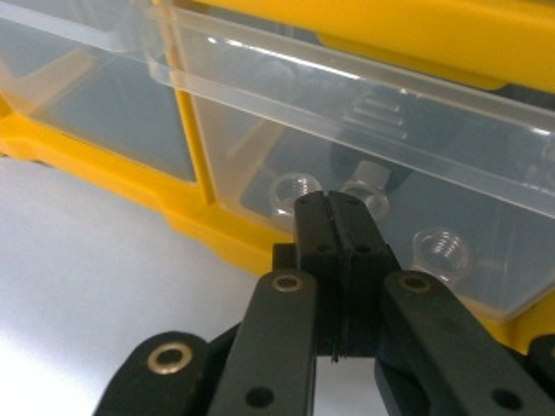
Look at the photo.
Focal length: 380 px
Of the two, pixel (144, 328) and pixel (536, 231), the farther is pixel (144, 328).
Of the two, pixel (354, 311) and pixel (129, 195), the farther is pixel (129, 195).
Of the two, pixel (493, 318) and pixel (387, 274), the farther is pixel (493, 318).
